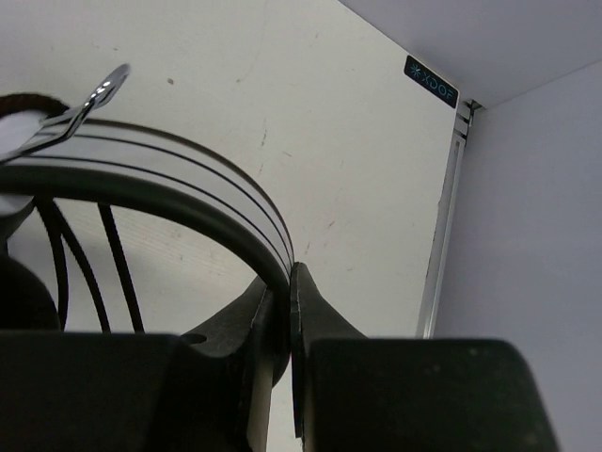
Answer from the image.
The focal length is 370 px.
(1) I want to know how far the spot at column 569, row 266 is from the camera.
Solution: Looks like 16.6 inches.
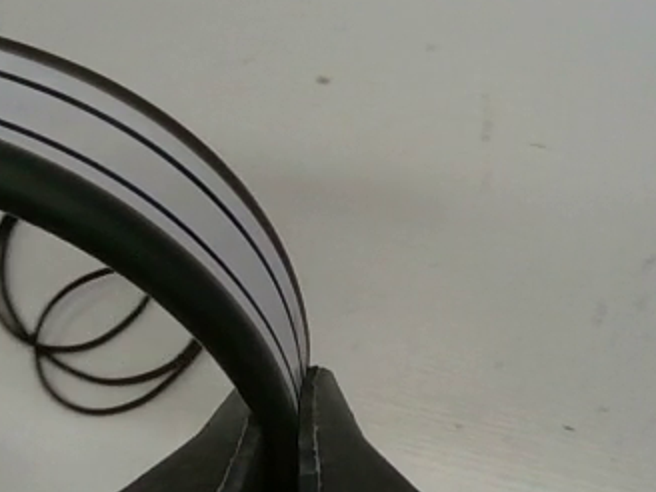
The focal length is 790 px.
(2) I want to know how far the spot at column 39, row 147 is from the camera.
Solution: Looks like 3.7 inches.
